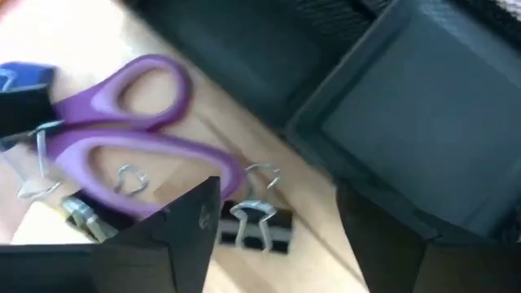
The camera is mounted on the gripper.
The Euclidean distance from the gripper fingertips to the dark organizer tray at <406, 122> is 6.7 centimeters.
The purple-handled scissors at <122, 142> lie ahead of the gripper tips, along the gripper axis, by 2.4 centimeters.
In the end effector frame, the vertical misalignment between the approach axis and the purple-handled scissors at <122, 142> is 1.3 centimeters up.
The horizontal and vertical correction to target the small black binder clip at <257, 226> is 1.1 centimeters to the left and 2.4 centimeters down.
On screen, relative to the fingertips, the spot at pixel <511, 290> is lower.
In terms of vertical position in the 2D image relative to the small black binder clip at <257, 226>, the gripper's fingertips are further up.
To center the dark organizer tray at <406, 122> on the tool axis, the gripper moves 5.8 centimeters to the right and 2.3 centimeters up.
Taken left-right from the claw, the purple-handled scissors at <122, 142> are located 7.6 centimeters to the left.
